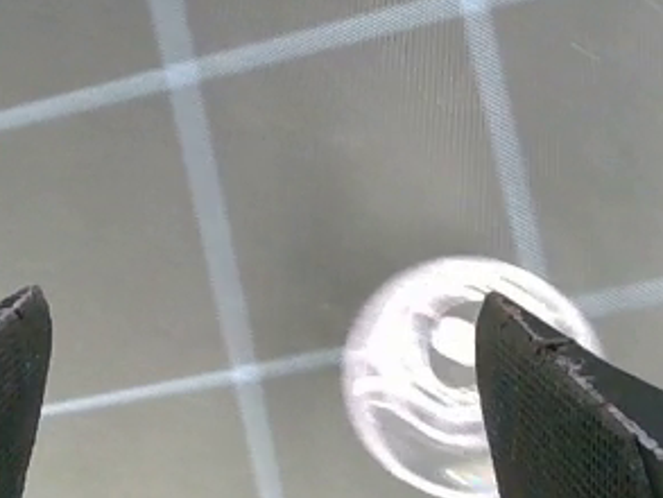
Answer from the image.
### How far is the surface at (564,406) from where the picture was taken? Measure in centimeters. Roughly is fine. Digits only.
11

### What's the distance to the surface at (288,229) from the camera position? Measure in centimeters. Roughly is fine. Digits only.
31

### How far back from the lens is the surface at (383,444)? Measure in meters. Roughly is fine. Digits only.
0.31

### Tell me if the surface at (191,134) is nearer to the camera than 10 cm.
No

